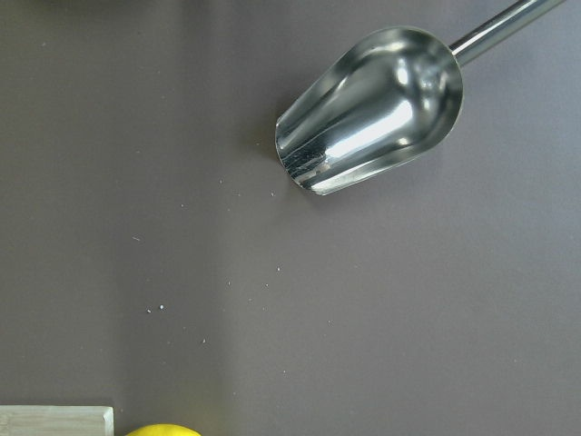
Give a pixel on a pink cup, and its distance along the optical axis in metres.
not in the image
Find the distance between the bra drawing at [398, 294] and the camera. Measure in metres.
bra drawing not found
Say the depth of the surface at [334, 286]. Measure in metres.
0.353
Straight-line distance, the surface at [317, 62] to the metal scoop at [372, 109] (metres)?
0.066
